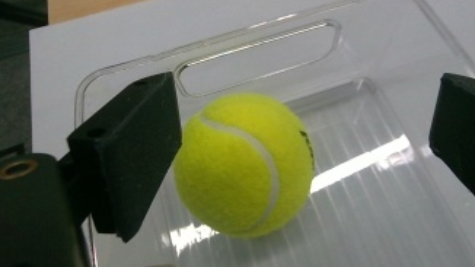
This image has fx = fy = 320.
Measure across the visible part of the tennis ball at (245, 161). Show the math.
Physical size ≈ 6.4 cm
Opposite edges: (224, 233), (265, 96)
Size in the image = sqrt((265 - 224)^2 + (233 - 96)^2) = 143 px
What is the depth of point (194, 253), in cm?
16.1
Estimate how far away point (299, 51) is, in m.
0.22
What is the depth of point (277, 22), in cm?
15.1
